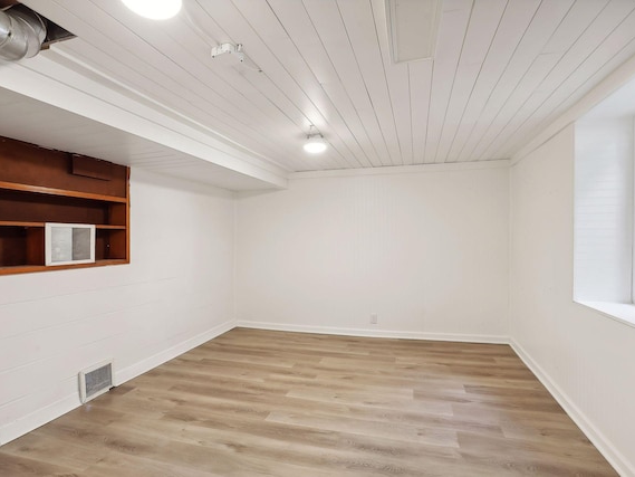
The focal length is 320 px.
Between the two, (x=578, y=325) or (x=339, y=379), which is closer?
(x=578, y=325)

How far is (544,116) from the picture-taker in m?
2.66

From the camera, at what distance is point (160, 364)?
144 inches

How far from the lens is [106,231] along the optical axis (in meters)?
3.25

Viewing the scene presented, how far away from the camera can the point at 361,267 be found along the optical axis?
4.67m

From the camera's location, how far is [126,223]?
10.6 ft

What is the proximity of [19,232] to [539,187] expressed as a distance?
4.55m

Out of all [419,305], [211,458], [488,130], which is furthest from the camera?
[419,305]

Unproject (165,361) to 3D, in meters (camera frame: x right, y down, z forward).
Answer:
(-1.74, 1.41, 3.73)

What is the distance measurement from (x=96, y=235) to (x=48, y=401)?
4.71ft

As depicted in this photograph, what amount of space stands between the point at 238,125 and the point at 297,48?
1294mm

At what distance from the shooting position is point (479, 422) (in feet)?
8.02

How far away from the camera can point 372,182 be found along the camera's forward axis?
15.1ft

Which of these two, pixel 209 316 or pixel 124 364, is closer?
pixel 124 364

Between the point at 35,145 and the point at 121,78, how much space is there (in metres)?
1.18

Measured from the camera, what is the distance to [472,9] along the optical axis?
1.37 m

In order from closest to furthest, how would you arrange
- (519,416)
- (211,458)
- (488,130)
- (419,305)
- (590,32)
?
(590,32) < (211,458) < (519,416) < (488,130) < (419,305)

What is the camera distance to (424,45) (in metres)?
1.61

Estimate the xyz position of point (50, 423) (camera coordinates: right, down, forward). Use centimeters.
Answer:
(-204, 142, 249)

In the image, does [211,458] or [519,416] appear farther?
[519,416]

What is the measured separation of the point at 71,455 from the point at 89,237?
166 centimetres

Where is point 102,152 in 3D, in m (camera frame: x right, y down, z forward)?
(-1.82, -0.73, 2.75)

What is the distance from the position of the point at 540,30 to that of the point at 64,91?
2.46m
